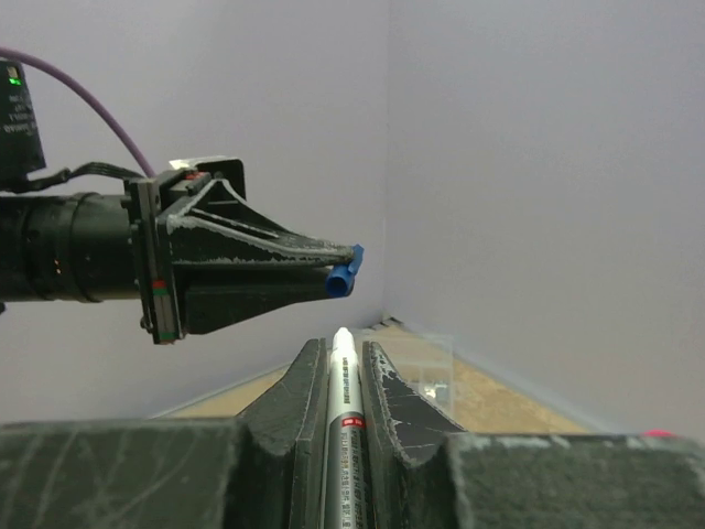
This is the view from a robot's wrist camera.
Q: Which is more close to camera, the white marker at x=345, y=435 or the spot at pixel x=579, y=147? Return JSON.
A: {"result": "white marker at x=345, y=435"}
Q: Give an estimate of the distance between the spot at pixel x=427, y=140 and the white marker at x=345, y=435. Use cm. Return JSON.
A: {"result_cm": 79}
Q: is the spot at pixel x=225, y=153 closer than 30 centimetres to the camera
Return JSON.
A: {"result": false}
Q: What is the true 3D distance from the spot at pixel x=673, y=390 to the spot at pixel x=432, y=501, in cm? Return JSON.
A: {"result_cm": 70}
Q: The spot at pixel x=427, y=140 vs the spot at pixel x=491, y=69, which is nearer the lens? Return JSON.
A: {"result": "spot at pixel x=491, y=69"}
